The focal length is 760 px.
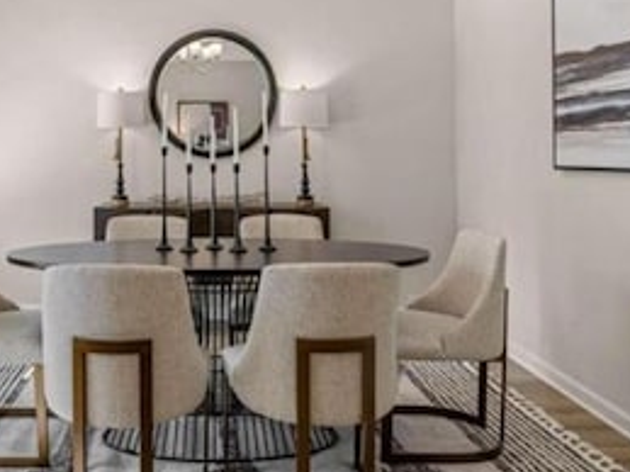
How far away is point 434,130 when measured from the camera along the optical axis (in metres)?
5.30

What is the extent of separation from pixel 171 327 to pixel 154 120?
10.3ft

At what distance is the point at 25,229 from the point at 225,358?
3095 mm

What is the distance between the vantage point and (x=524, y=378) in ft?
13.6

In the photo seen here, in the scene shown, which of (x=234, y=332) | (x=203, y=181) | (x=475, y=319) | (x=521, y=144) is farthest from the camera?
(x=203, y=181)

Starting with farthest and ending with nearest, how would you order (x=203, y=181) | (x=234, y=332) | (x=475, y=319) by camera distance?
(x=203, y=181)
(x=234, y=332)
(x=475, y=319)

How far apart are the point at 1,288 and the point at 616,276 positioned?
12.3 ft

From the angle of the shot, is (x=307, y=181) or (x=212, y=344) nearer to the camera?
(x=212, y=344)

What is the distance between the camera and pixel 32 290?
199 inches

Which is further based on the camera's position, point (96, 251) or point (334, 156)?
point (334, 156)

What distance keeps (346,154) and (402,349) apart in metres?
2.60

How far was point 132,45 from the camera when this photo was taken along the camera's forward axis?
4.93m

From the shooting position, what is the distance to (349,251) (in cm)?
308

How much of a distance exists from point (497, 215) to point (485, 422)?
1.61 meters

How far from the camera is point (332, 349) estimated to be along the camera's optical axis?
7.08ft

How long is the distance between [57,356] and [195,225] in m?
2.74

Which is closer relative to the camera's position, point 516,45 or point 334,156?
point 516,45

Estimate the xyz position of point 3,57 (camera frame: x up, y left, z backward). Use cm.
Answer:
(122, 213, -482)

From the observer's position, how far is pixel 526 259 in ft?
14.0

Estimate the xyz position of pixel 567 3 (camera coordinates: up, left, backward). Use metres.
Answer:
(1.08, -1.14, -3.60)

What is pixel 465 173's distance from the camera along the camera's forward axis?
5.15 m

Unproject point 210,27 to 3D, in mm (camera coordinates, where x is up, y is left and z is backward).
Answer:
(1421, 716, -4993)

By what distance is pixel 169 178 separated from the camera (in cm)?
495
